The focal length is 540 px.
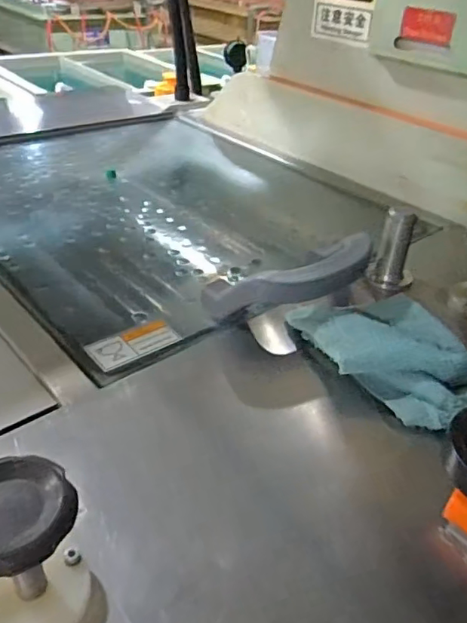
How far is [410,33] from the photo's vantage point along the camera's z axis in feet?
3.069

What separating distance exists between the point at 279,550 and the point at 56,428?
0.234m

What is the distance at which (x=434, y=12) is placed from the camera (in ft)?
2.921

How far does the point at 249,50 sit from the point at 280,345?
121.3 centimetres

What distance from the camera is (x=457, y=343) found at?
2.067 feet

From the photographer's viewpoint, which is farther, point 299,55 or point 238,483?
point 299,55

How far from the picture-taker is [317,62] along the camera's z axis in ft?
3.737

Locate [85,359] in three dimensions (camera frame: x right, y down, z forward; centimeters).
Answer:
(-16.2, 5.3, 59.7)

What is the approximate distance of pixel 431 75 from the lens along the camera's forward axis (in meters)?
0.950

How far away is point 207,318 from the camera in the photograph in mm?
678

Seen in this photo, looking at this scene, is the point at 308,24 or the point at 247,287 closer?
the point at 247,287

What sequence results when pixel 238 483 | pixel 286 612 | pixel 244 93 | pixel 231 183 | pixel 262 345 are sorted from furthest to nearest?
pixel 244 93 → pixel 231 183 → pixel 262 345 → pixel 238 483 → pixel 286 612

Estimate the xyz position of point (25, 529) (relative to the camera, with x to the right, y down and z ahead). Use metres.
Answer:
(-0.118, 0.123, 0.306)

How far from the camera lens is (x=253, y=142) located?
4.393 feet

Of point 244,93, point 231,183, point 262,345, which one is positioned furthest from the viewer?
point 244,93

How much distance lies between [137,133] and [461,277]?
2.748 feet

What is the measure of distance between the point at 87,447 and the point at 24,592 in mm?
147

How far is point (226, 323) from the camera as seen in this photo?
2.220 ft

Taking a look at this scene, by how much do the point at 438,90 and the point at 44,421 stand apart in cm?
85.5

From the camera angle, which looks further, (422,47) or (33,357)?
(422,47)

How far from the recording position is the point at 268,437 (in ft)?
1.614

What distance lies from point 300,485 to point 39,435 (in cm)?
24.1

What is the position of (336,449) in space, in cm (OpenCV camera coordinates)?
(9.2, 12.4, 48.1)
